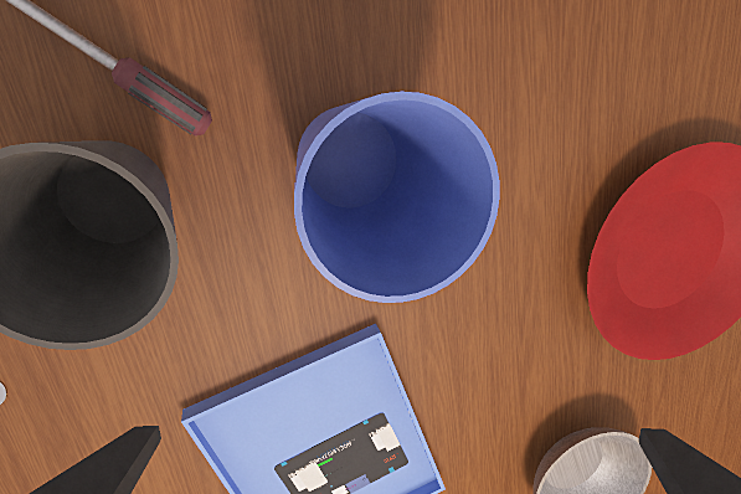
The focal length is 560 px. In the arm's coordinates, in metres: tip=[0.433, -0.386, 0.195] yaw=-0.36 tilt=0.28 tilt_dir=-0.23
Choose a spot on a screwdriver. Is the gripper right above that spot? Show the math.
Screwdriver: pixel (130, 76)
Spot straight below the gripper: (324, 267)
Gap right in the picture ≈ -0.075 m
Gap up in the picture ≈ 0.070 m
Picture right, in the arm's axes = (cos(yaw), sin(yaw)) = (cos(-0.36), sin(-0.36)) = (0.936, -0.352)
Picture up, in the arm's axes = (-sin(yaw), cos(yaw)) = (0.352, 0.936)
Move = gap right × picture right + gap up × picture up = -0.075 × (0.936, -0.352) + 0.070 × (0.352, 0.936) = (-0.046, 0.092) m
New position = tip + move = (0.433, -0.386) + (-0.046, 0.092) = (0.387, -0.294) m
Distance to move = √((-0.046)² + 0.092²) = 0.103 m
Lined up (within 0.02 m)? 0.103 ≥ 0.02, so no
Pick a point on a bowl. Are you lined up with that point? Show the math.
Bowl: pixel (590, 482)
Spot straight below the gripper: (324, 267)
Gap right in the picture ≈ 0.233 m
Gap up in the picture ≈ -0.258 m
Picture right, in the arm's axes = (cos(yaw), sin(yaw)) = (cos(-0.36), sin(-0.36)) = (0.936, -0.352)
Picture up, in the arm's axes = (-sin(yaw), cos(yaw)) = (0.352, 0.936)
Move = gap right × picture right + gap up × picture up = 0.233 × (0.936, -0.352) + (-0.258) × (0.352, 0.936) = (0.127, -0.324) m
New position = tip + move = (0.433, -0.386) + (0.127, -0.324) = (0.560, -0.710) m
Distance to move = √(0.127² + (-0.324)²) = 0.348 m
Lined up (within 0.02 m)? 0.348 ≥ 0.02, so no
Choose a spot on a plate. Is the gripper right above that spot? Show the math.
Plate: pixel (685, 251)
Spot straight below the gripper: (324, 267)
Gap right in the picture ≈ 0.282 m
Gap up in the picture ≈ -0.054 m, ignoring height (the point only appears above the landing spot because of the viewpoint)
Picture right, in the arm's axes = (cos(yaw), sin(yaw)) = (cos(-0.36), sin(-0.36)) = (0.936, -0.352)
Picture up, in the arm's axes = (-sin(yaw), cos(yaw)) = (0.352, 0.936)
Move = gap right × picture right + gap up × picture up = 0.282 × (0.936, -0.352) + (-0.054) × (0.352, 0.936) = (0.245, -0.150) m
New position = tip + move = (0.433, -0.386) + (0.245, -0.150) = (0.678, -0.536) m
Distance to move = √(0.245² + (-0.150)²) = 0.287 m
Lined up (within 0.02 m)? 0.287 ≥ 0.02, so no
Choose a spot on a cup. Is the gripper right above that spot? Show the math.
Cup: pixel (395, 195)
Spot straight below the gripper: (324, 267)
Gap right in the picture ≈ 0.055 m
Gap up in the picture ≈ 0.006 m
Picture right, in the arm's axes = (cos(yaw), sin(yaw)) = (cos(-0.36), sin(-0.36)) = (0.936, -0.352)
Picture up, in the arm's axes = (-sin(yaw), cos(yaw)) = (0.352, 0.936)
Move = gap right × picture right + gap up × picture up = 0.055 × (0.936, -0.352) + 0.006 × (0.352, 0.936) = (0.054, -0.014) m
New position = tip + move = (0.433, -0.386) + (0.054, -0.014) = (0.487, -0.400) m
Distance to move = √(0.054² + (-0.014)²) = 0.056 m
Lined up (within 0.02 m)? 0.056 ≥ 0.02, so no
